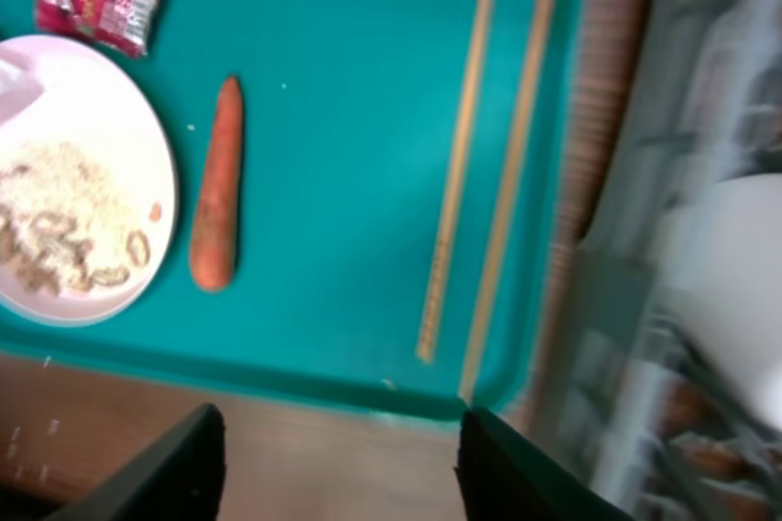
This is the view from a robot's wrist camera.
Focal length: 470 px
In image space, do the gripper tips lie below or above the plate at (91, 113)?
Below

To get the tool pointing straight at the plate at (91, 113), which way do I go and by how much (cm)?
Left 16.4 cm, up 3.1 cm

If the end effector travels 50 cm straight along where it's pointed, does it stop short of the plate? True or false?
False

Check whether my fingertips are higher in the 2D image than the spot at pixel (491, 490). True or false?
True

